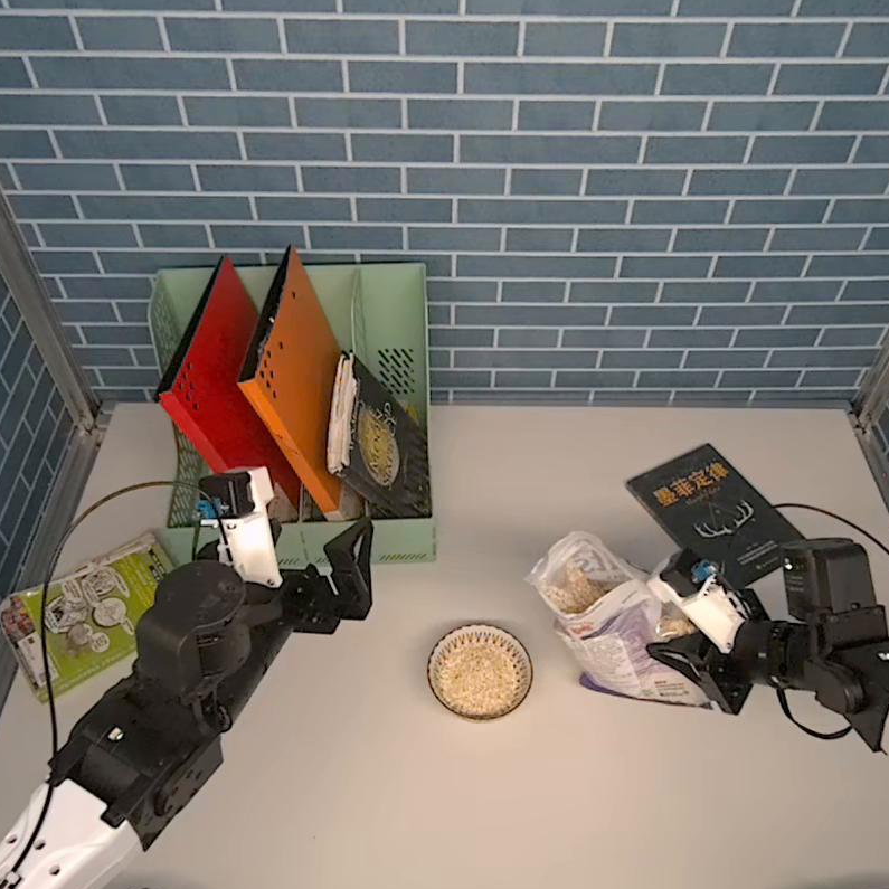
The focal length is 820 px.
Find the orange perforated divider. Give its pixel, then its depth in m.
(294, 343), 0.902 m
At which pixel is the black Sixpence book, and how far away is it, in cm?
(389, 470), 101.3 cm
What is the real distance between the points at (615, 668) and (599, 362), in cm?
52.9
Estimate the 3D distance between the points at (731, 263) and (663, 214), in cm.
12.7
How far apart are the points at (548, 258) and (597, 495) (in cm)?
32.7
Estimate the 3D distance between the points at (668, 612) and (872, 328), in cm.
68.6
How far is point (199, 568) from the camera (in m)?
0.54
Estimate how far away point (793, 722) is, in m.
0.72
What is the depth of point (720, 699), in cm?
73.2
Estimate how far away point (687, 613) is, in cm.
72.8
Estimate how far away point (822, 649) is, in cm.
63.8
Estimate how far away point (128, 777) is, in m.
0.51
